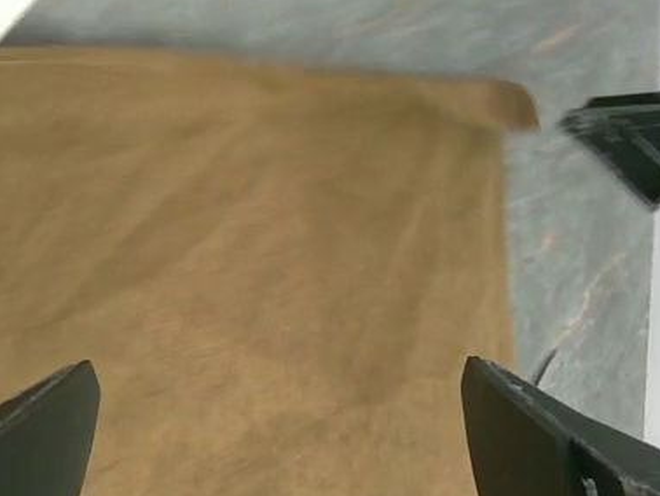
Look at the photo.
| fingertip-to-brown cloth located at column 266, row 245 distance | 246 mm |
